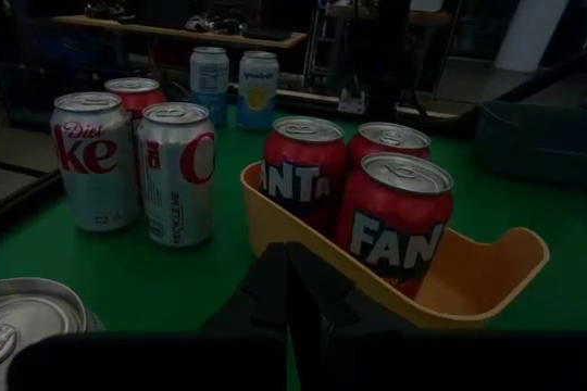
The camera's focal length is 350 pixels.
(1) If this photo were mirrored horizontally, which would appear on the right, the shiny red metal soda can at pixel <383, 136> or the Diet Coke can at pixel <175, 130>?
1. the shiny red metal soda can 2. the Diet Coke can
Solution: 2. the Diet Coke can
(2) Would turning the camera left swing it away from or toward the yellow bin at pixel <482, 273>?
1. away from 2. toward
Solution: 1. away from
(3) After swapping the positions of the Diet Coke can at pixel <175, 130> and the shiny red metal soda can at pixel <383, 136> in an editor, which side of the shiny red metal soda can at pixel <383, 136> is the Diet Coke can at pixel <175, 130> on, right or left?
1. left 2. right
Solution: 2. right
